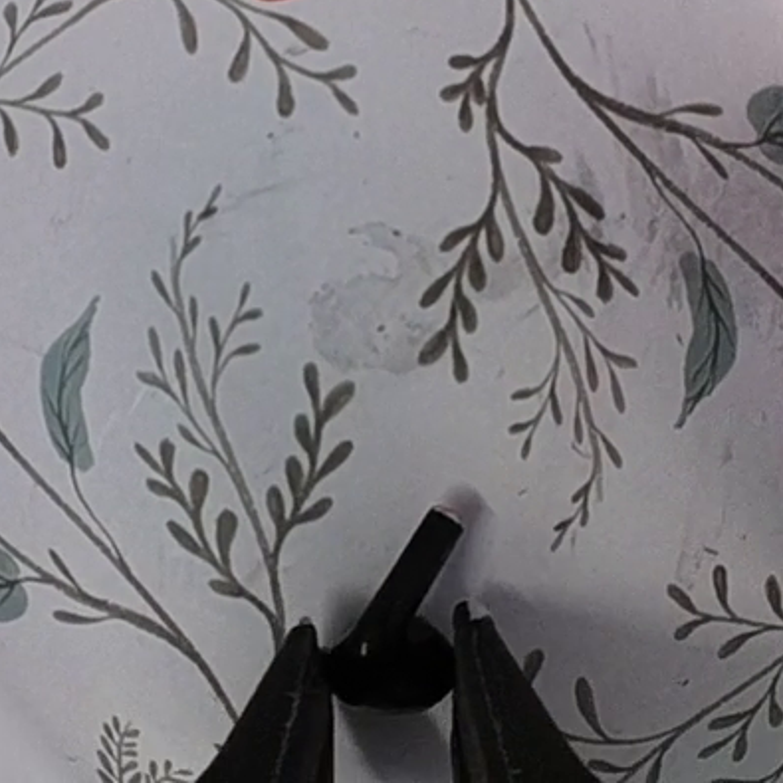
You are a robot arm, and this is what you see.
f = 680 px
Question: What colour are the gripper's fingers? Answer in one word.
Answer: Black

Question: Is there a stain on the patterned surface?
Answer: Yes, there is a faint grey stain near the middle.

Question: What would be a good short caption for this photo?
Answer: Gripper over a botanical-print surface

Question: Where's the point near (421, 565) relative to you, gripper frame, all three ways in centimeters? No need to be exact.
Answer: right 0; up 1; forward 1

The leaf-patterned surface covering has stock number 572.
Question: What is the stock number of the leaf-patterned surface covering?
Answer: Stock number 572

